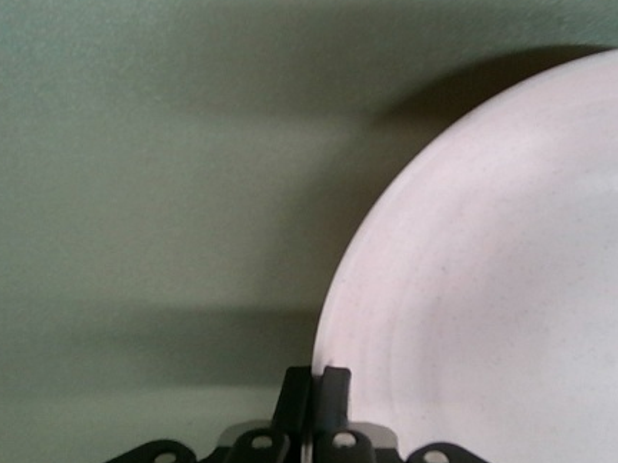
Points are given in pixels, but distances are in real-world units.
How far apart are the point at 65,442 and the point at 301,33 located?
5.69 inches

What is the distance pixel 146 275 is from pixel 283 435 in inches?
2.58

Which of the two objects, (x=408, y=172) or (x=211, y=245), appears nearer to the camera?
(x=408, y=172)

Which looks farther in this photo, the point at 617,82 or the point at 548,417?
the point at 548,417

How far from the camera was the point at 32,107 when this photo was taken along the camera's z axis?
0.488 feet

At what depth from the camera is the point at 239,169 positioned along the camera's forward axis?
6.12 inches

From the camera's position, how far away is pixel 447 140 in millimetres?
136

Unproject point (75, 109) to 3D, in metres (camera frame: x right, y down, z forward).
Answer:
(-0.061, -0.032, 0.149)

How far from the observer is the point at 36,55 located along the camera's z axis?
14.5 centimetres

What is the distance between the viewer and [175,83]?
14.7 cm

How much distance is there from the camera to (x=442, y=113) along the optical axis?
15.3 cm

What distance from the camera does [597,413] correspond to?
0.578ft

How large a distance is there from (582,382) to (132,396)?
0.14m

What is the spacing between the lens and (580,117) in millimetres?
142

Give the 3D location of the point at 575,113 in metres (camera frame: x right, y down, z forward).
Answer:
(0.071, -0.031, 0.141)

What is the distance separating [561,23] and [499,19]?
0.70 inches

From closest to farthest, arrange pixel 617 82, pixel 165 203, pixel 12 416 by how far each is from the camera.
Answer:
pixel 617 82 → pixel 165 203 → pixel 12 416

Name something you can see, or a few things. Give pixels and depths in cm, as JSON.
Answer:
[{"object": "pink plate", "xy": [575, 295], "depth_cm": 16.6}]
